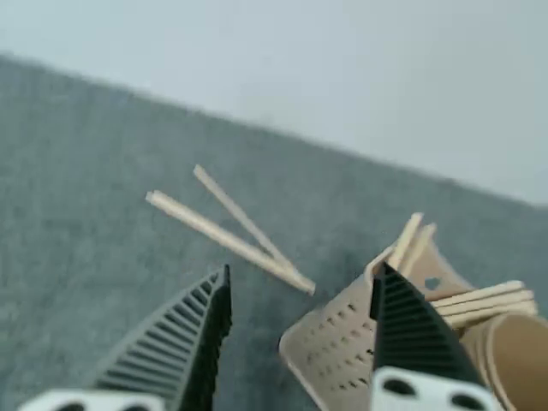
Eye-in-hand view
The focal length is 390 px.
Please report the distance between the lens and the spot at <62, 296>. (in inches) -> 11.4 inches.
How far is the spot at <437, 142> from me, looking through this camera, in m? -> 0.565 metres.
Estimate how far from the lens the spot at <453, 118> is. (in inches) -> 21.2 inches.
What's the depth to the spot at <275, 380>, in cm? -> 33.0 centimetres.
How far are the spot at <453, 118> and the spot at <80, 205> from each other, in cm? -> 47.9 centimetres.
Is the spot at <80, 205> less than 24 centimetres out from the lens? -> No.
